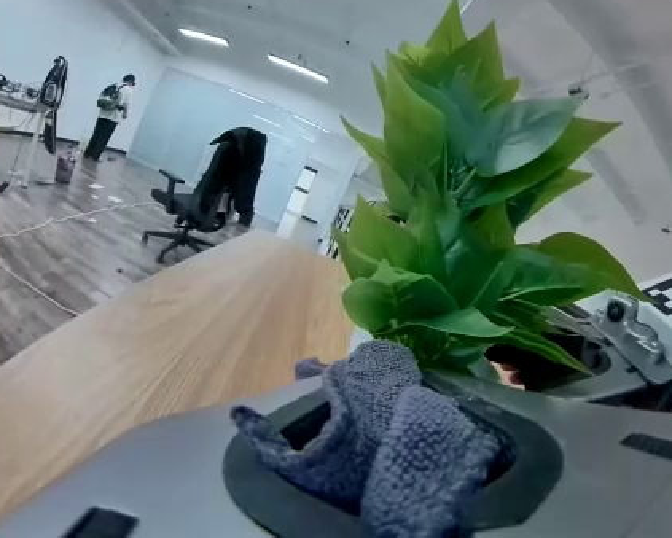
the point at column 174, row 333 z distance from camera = 8.7in.
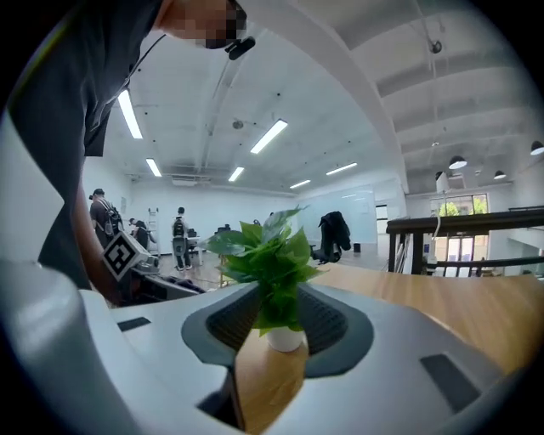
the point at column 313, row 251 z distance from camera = 88.8in.
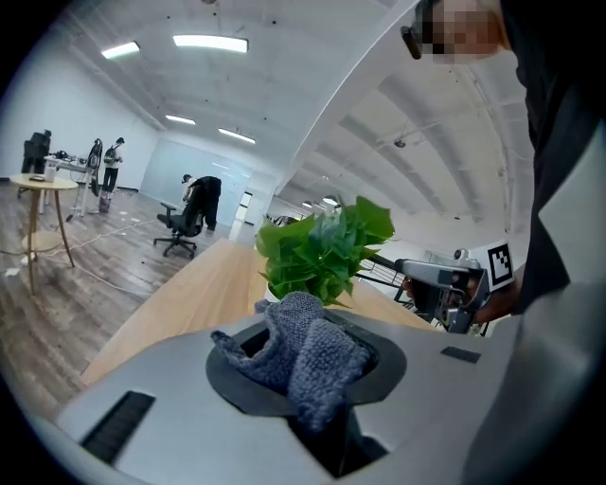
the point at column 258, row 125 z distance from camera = 154.2in.
